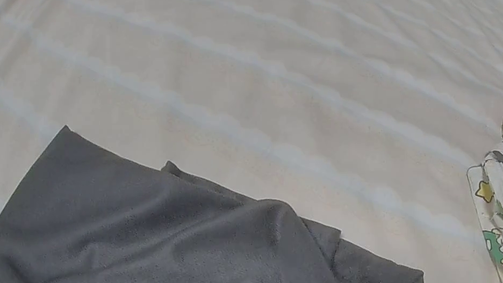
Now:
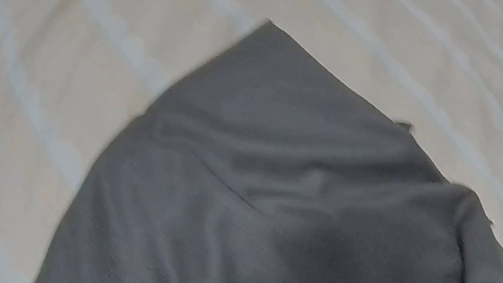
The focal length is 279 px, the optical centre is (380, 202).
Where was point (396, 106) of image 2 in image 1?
[195, 147]
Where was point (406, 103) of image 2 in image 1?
[207, 140]
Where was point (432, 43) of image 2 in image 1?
[236, 68]
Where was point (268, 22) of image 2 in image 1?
[64, 128]
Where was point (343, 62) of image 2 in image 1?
[136, 130]
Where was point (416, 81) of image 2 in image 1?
[216, 113]
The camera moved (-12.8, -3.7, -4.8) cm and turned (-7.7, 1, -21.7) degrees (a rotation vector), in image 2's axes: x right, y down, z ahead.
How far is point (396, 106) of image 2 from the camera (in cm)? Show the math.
Same point in image 1: (195, 147)
Lens distortion: too large to triangulate
Depth ≈ 22.2 cm
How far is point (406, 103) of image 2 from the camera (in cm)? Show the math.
Same point in image 1: (207, 140)
Lens distortion: too large to triangulate
Depth ≈ 22.7 cm
